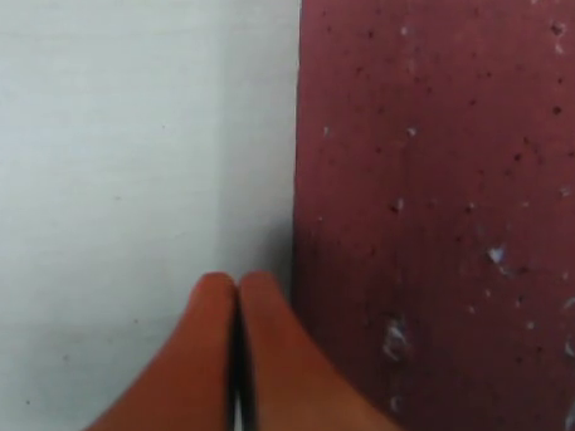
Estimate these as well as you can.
how to center the jaws on the brick at (472, 197)? left or right, up or down, how much
Report lengths in centimeters. Reply in plain English.
3.9 cm right and 2.9 cm up to line up with the brick at (472, 197).
